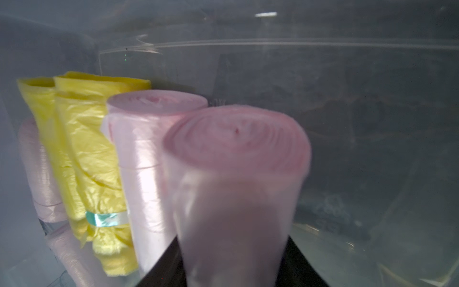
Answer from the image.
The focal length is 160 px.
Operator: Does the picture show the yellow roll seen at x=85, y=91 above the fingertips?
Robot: yes
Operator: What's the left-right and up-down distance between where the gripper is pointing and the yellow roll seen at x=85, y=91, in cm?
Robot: 7.9cm left; 7.1cm up
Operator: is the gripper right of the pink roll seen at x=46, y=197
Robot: yes
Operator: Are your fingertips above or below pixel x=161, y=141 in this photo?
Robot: below
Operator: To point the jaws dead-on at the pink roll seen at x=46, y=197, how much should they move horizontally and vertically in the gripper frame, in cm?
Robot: 21.5cm left; 5.2cm down
